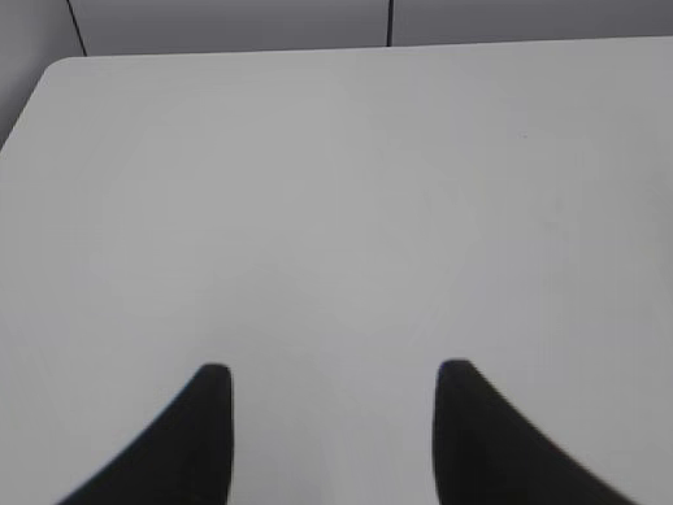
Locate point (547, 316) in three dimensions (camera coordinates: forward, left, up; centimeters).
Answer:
(39.7, -12.8, -3.8)

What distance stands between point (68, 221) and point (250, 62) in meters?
0.245

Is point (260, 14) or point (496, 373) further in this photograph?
point (260, 14)

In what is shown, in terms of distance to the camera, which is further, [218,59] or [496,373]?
[218,59]

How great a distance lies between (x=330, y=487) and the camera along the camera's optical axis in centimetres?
32.4

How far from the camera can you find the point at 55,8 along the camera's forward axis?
0.630 meters

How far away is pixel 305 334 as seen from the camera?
1.276 feet

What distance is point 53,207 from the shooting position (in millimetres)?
468

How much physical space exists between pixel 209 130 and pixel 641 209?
1.108ft

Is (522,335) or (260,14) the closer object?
(522,335)

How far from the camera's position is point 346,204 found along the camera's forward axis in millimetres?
467

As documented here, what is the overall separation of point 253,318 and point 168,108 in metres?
0.251

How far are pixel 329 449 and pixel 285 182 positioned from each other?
0.712 feet

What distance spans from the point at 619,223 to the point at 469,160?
116mm

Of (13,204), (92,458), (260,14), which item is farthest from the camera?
(260,14)

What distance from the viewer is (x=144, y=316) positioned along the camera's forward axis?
15.68 inches

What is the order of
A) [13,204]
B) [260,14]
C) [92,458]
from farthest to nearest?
[260,14] → [13,204] → [92,458]

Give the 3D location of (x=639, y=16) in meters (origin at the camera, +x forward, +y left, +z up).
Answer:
(0.678, -0.320, 0.250)

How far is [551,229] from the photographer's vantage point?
1.466 feet

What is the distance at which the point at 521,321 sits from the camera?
15.55 inches

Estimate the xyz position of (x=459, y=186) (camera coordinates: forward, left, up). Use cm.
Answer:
(47.8, -9.2, 5.0)

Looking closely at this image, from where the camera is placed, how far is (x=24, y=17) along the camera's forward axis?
57.9 cm

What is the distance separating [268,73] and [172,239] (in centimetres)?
22.4
